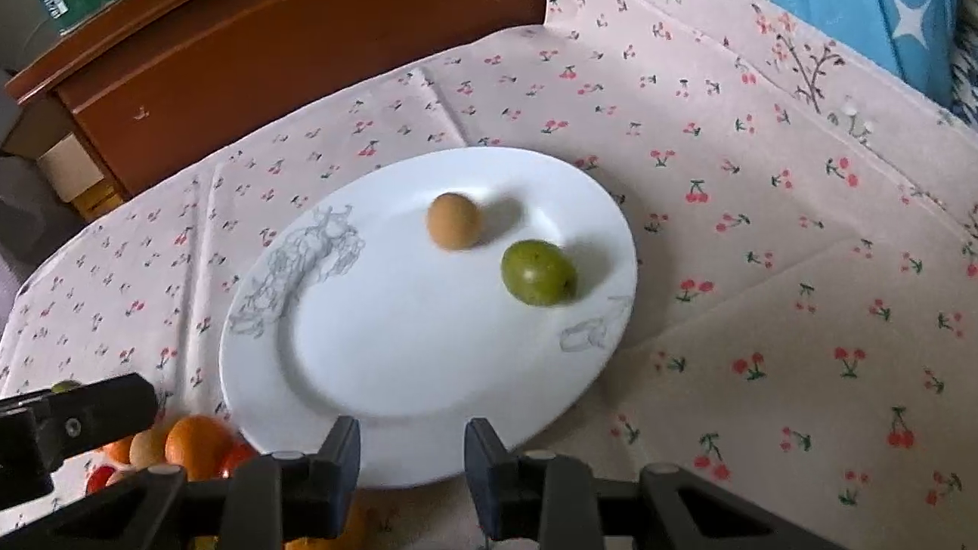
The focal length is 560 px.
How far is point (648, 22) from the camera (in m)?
0.30
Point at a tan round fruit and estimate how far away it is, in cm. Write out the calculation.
Pixel: (454, 220)
Edges: (453, 193), (453, 251)
Size in the image = 251 - 193 = 58 px
Real size ~ 2.9 cm
Depth = focal length * real size / size in the image = 560 * 2.9 / 58 = 28.0 cm
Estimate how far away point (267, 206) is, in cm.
37.3
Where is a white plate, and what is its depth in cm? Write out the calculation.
Pixel: (339, 350)
Edges: (229, 415), (626, 219)
Size in the image = sqrt((626 - 229)**2 + (415 - 219)**2) = 443 px
Real size ~ 19.7 cm
Depth = focal length * real size / size in the image = 560 * 19.7 / 443 = 24.9 cm
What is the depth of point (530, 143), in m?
0.32
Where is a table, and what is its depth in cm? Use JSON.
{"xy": [793, 320], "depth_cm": 18.3}
